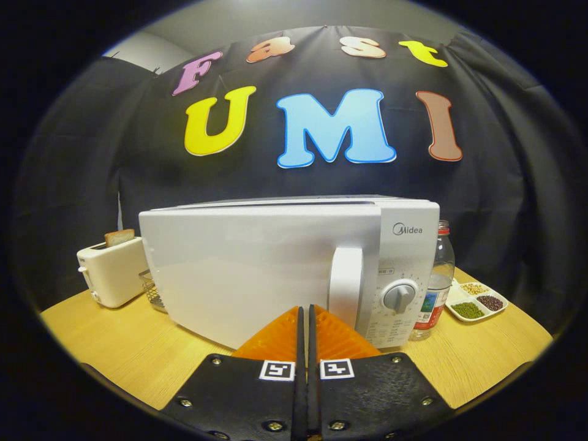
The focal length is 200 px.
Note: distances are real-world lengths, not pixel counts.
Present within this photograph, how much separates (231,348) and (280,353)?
23.7 cm

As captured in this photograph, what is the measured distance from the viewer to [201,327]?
0.225 meters

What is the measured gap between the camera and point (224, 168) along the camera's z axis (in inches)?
23.42

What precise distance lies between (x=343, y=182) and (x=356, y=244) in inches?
16.86

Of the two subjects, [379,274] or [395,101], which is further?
[395,101]

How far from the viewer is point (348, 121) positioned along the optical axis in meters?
0.495

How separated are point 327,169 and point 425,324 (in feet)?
1.555

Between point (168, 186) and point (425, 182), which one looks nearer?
point (425, 182)

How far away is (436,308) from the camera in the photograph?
0.201m

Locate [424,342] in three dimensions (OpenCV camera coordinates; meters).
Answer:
(0.197, 0.215, 0.202)

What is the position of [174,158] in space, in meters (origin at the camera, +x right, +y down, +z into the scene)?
(-0.450, -0.268, 0.627)

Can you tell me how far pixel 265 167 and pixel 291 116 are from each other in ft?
0.658

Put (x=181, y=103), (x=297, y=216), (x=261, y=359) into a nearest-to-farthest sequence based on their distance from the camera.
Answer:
(x=261, y=359) → (x=297, y=216) → (x=181, y=103)

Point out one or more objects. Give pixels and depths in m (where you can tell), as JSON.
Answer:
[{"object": "white toaster", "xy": [111, 272]}, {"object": "white microwave", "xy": [277, 263]}, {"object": "wooden table", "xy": [111, 349]}, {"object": "round dial", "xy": [398, 296], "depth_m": 0.181}, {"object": "wire basket", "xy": [153, 293]}, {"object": "water bottle", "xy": [435, 285]}]

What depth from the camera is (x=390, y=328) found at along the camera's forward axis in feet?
0.642

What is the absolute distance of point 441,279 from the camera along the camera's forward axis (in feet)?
0.645

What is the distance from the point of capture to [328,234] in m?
0.134

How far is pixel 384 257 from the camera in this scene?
0.181 m
